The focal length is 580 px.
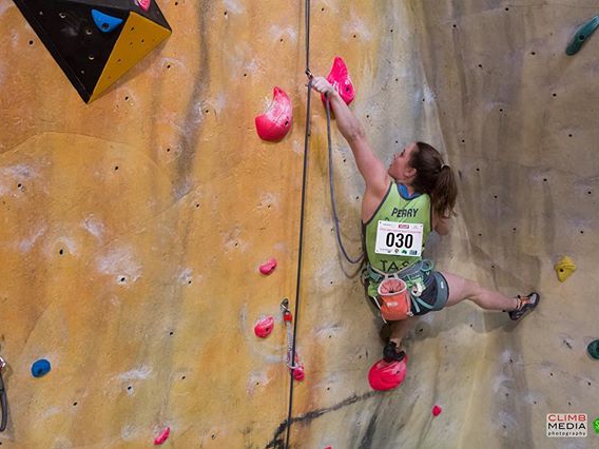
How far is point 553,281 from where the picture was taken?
8.00ft

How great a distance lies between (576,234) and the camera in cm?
234

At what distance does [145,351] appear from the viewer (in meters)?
1.75

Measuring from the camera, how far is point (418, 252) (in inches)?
81.2

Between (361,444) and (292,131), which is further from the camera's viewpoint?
(361,444)

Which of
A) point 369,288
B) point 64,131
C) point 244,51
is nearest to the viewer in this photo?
point 64,131

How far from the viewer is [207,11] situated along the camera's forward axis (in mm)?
1651

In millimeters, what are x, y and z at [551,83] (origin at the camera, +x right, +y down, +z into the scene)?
(940, -526, 2187)

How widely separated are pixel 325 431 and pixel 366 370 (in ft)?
0.95

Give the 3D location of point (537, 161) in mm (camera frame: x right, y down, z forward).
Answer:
(937, -247, 2304)

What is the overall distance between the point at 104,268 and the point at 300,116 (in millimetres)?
781

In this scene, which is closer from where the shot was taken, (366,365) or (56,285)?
(56,285)

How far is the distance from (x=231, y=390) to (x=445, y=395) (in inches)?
44.3

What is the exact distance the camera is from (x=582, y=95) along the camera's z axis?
7.11 ft

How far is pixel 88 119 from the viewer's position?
1.49m

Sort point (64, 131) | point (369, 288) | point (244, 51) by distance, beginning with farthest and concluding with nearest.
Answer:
point (369, 288)
point (244, 51)
point (64, 131)

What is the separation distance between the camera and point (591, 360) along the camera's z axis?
2.44m

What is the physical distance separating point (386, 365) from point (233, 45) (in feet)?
4.52

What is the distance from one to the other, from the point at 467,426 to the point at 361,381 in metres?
0.73

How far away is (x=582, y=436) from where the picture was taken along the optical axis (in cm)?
254

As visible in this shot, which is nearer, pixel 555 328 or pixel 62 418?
pixel 62 418

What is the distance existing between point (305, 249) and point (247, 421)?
0.64 m

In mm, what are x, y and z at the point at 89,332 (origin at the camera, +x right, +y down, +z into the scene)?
(-588, 302, 1628)
